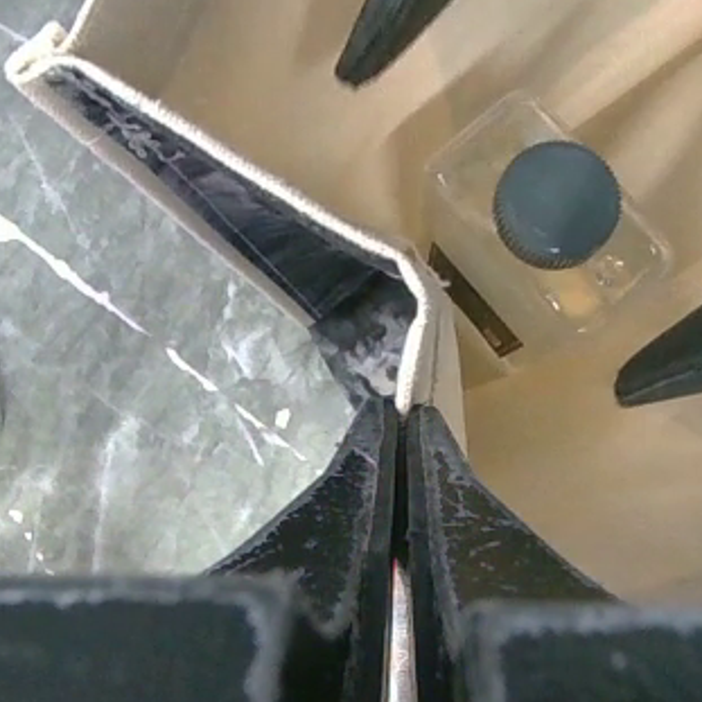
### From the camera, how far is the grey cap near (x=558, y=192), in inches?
Its depth is about 9.7 inches.

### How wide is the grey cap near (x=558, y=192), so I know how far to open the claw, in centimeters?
Looks like 3.6 centimeters.

